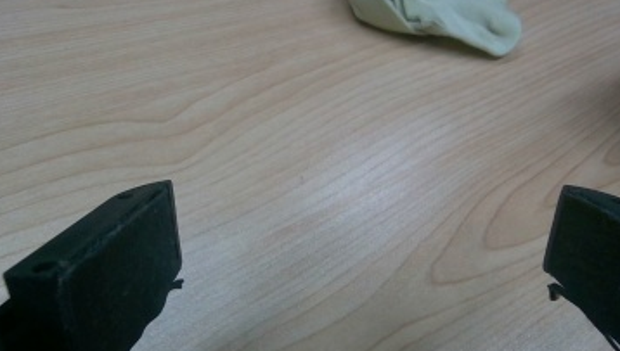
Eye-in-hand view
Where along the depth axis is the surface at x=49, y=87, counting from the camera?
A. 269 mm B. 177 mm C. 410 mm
B
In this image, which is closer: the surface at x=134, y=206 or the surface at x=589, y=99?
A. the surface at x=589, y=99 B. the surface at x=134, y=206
B
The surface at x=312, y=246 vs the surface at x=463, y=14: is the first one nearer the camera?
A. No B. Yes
B
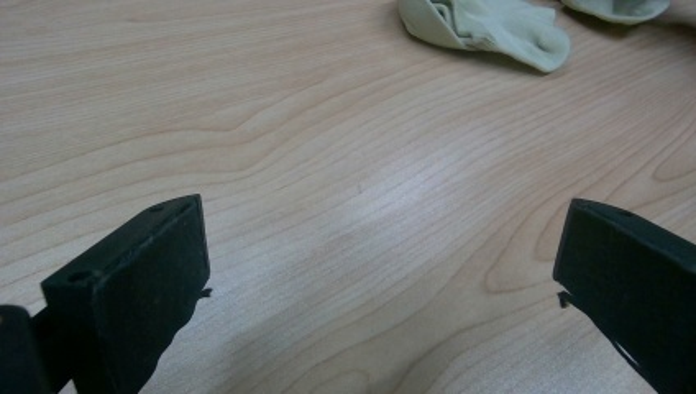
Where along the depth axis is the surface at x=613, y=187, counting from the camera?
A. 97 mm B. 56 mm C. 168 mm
C
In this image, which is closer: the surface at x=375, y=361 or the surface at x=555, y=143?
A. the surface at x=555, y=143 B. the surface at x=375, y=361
B
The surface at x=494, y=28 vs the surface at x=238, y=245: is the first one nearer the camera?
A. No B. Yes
A
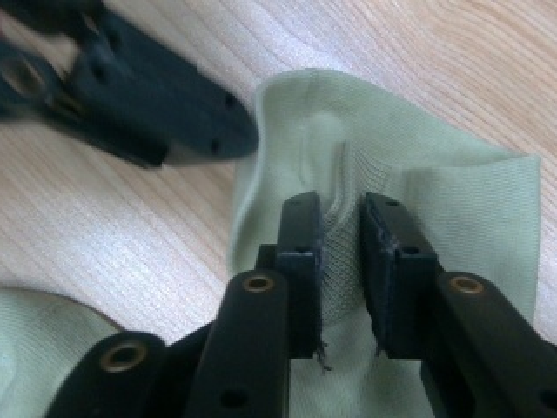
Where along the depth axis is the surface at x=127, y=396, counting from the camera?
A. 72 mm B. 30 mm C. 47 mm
C
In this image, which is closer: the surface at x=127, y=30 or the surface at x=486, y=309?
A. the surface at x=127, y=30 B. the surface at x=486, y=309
B
